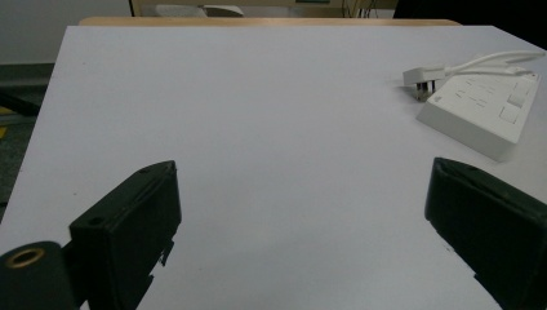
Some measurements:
**Is the camera more than 62 cm away from the plug at x=423, y=80?**
no

**what depth is point x=121, y=62 at
Answer in cm.**
30.2

**From the camera, how far is point x=96, y=186, in cm?**
18.6

**Work out whether point x=397, y=162 or point x=352, y=240 is the more distant one.**
point x=397, y=162

**depth of point x=241, y=178
Answer in cm.**
20.7

**Give me the depth of point x=315, y=216. Answer in cm.**
19.1

